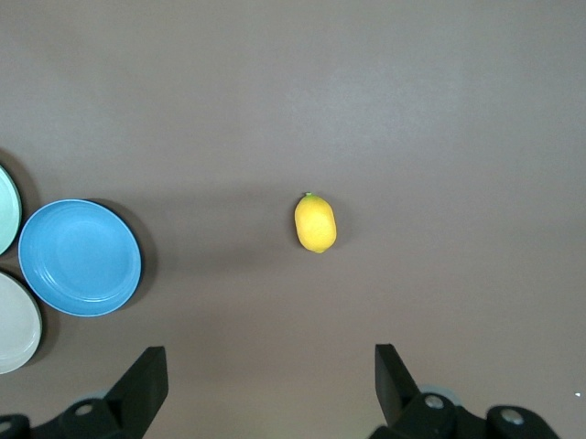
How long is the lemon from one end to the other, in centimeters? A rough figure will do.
9 centimetres
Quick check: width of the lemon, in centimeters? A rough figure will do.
6 centimetres
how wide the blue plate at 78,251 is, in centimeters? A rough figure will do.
20 centimetres
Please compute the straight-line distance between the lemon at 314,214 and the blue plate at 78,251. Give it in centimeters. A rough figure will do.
40 centimetres
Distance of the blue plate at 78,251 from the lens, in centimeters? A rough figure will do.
58 centimetres
